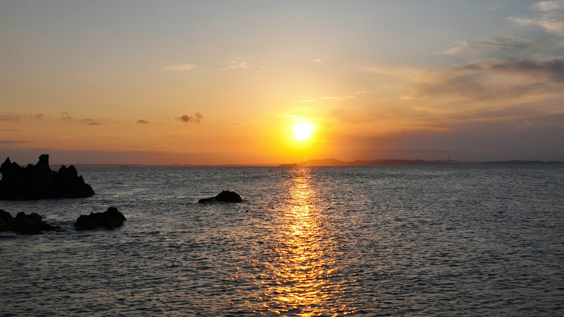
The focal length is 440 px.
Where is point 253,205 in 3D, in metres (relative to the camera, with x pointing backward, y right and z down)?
(-76.18, -4.84, 8.20)

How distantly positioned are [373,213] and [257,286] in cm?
3902

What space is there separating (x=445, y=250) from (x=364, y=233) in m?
10.2

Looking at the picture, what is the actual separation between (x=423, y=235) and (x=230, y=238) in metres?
18.2

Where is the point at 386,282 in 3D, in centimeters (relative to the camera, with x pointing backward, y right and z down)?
(-2475, 595, 705)

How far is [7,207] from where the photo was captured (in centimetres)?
7115

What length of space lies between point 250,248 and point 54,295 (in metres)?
16.0

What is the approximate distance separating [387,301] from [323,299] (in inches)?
123

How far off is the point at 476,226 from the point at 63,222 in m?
46.7

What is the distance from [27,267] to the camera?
29.5m

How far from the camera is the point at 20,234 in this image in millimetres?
43268

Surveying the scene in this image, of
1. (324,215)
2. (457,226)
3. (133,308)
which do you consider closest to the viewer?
(133,308)

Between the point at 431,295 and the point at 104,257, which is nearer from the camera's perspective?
the point at 431,295

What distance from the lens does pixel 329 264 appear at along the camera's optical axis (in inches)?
1181

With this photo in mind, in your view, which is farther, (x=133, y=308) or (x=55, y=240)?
(x=55, y=240)

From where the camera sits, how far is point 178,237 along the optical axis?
1639 inches

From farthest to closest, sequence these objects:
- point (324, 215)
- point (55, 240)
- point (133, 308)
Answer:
point (324, 215) > point (55, 240) > point (133, 308)

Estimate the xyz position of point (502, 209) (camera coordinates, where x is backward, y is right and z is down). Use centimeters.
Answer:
(-6375, 3258, 759)

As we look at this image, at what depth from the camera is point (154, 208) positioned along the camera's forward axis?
2785 inches

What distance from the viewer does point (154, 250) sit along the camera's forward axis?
35.5 meters

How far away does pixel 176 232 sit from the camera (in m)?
45.3

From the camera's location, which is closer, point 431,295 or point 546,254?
point 431,295

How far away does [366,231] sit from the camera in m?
44.8
